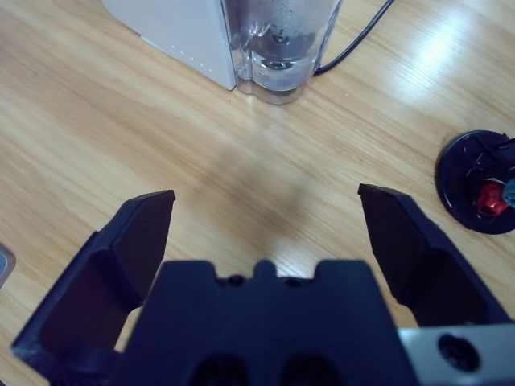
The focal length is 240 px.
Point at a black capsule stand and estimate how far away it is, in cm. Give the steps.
Location: (474, 181)
Edge pixels: (475, 131), (475, 230)
Size in the image = 230 - 131 = 99 px
Actual size ~ 10.5 cm
Depth = focal length * actual size / size in the image = 240 * 10.5 / 99 = 25.5 cm
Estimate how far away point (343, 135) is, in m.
0.26
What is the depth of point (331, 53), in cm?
27.1
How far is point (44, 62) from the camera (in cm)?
26.7
